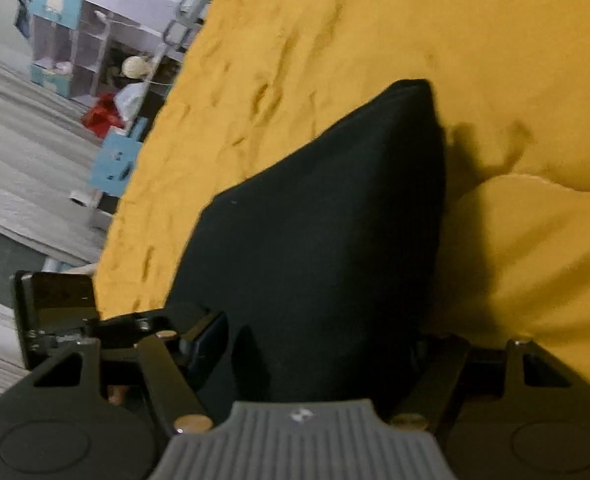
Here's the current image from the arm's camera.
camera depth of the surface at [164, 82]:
2.03 m
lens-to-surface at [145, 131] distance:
2.26 m
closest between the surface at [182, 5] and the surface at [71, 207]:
the surface at [182, 5]
